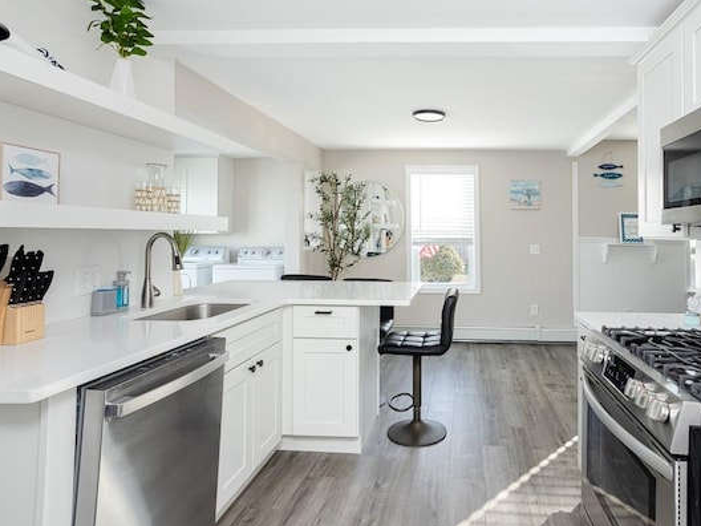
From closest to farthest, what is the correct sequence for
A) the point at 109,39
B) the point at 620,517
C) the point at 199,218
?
1. the point at 620,517
2. the point at 109,39
3. the point at 199,218

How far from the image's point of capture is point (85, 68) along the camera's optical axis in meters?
2.31

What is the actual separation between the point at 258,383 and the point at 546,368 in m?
3.24

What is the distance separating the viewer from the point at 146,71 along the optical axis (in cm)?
275

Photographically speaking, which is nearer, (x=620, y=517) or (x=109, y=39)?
(x=620, y=517)

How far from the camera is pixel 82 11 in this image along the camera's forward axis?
2.30m

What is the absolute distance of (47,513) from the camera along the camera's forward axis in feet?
4.29

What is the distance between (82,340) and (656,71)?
265 centimetres

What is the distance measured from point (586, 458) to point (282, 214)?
16.4 feet

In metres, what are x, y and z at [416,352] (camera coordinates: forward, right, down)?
(2.95, 0.40, 0.54)

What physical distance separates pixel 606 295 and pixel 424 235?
226cm

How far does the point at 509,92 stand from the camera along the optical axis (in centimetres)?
358

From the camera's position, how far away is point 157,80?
2821 mm

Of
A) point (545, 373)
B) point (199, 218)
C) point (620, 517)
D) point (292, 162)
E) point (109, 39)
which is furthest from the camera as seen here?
point (292, 162)

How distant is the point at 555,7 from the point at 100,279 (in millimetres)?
2462

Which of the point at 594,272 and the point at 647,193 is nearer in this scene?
the point at 647,193

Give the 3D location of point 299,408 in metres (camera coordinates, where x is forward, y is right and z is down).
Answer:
(2.85, -0.29, 0.83)

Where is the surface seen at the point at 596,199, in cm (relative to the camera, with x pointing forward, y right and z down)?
(567, 293, -75)

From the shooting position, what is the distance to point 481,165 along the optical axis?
591 centimetres

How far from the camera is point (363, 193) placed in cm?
611

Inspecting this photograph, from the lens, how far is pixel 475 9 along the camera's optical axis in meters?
2.26

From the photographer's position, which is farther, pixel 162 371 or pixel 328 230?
pixel 328 230

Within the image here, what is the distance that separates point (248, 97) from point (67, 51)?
1730 millimetres
